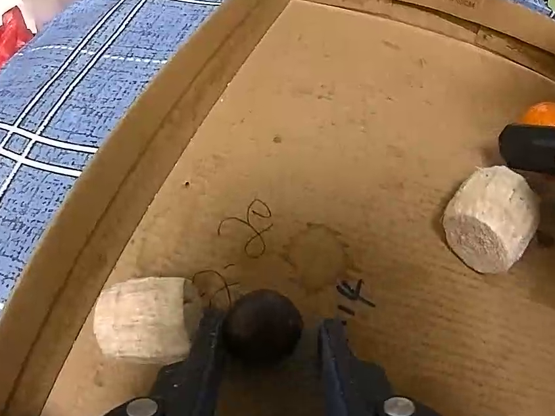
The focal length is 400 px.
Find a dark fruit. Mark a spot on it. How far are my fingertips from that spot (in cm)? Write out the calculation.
Where the fingertips would meet: at (270, 329), depth ~ 13.1 cm
Dark fruit: at (264, 323), depth ~ 11.4 cm
Ahead = object depth - fingertip depth = 11.4 - 13.1 = -1.7 cm
Right of the fingertips ~ -0.2 cm
Down from the fingertips ~ -0.6 cm
Total distance = sqrt(ahead**2 + right**2 + down**2) = sqrt((-1.7)**2 + (-0.2)**2 + (-0.6)**2) = 1.8 cm
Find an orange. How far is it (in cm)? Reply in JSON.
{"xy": [544, 112], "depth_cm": 14.9}
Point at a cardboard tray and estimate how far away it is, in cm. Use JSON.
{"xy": [296, 154], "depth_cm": 17.3}
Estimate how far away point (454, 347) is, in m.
0.130
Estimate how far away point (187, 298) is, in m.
0.120
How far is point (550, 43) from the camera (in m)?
0.191
